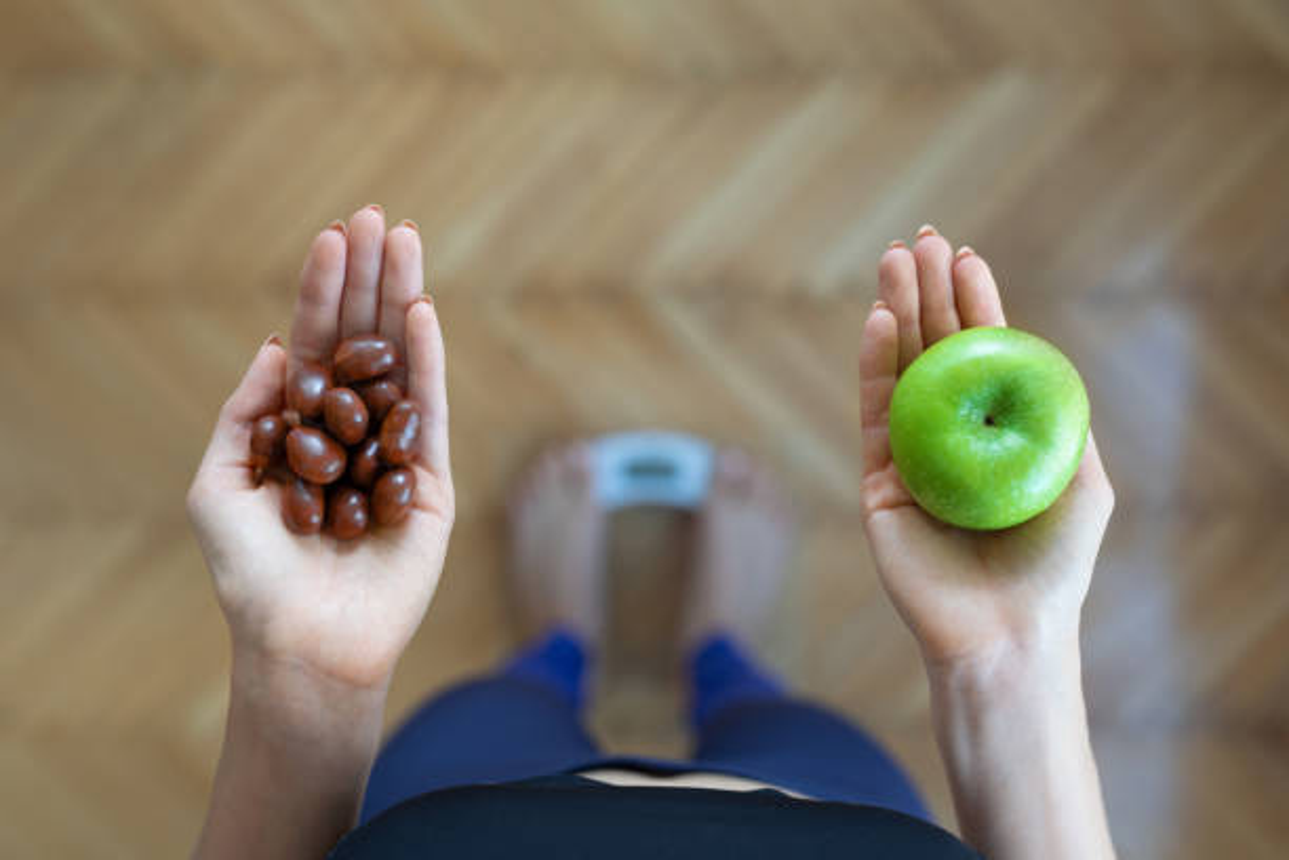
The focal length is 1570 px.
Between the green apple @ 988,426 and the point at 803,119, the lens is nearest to the green apple @ 988,426.
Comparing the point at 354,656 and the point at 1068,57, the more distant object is the point at 1068,57.
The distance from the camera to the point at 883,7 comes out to 87.0 centimetres.
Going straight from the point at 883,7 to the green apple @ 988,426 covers 35.9 centimetres.
